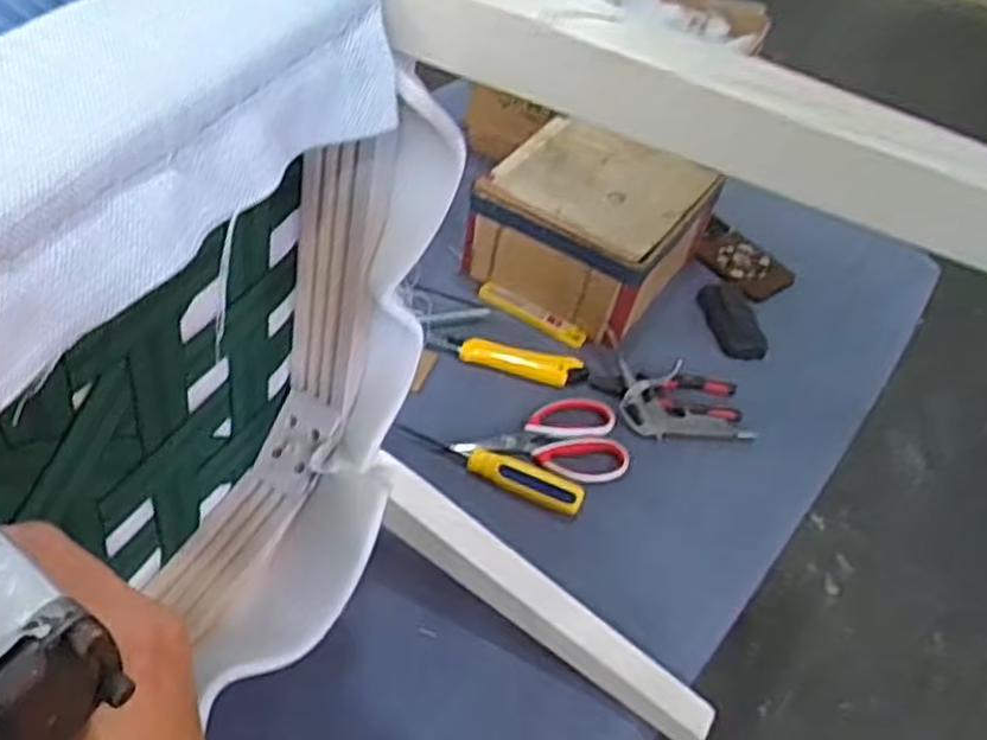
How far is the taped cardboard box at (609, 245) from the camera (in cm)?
104.5
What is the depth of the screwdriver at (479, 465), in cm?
86.7
